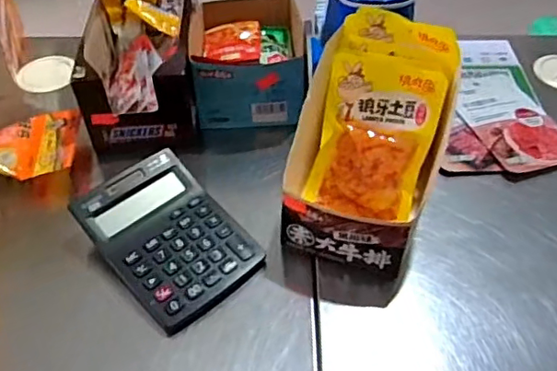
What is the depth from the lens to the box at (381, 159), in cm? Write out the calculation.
Opposite edges: (399, 14), (328, 260)
Actual span across the line of sight ≈ 20.8 cm
Apparent span = √((399 − 328)² + (260 − 14)²) = 256 px
Focal length ≈ 560 px
Distance from the camera = focal length × actual span / apparent span = 560 × 20.8 / 256 = 45.5 cm
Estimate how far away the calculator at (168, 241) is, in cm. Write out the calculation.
Opposite edges: (115, 175), (221, 302)
Actual span across the line of sight ≈ 13.4 cm
Apparent span = √((221 − 115)² + (302 − 175)²) = 165 px
Distance from the camera = focal length × actual span / apparent span = 560 × 13.4 / 165 = 45.5 cm
